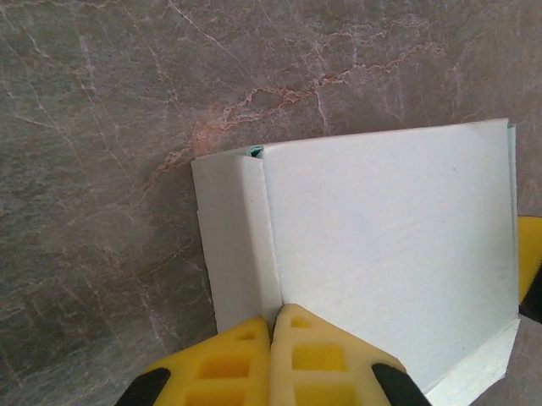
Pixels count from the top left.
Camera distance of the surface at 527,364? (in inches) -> 14.5
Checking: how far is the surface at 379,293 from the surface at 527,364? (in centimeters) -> 38.5
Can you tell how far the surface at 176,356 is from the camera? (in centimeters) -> 6.8
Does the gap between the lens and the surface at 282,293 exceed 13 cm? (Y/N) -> N.
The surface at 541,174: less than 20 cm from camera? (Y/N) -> N.
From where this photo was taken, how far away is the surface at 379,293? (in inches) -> 4.6
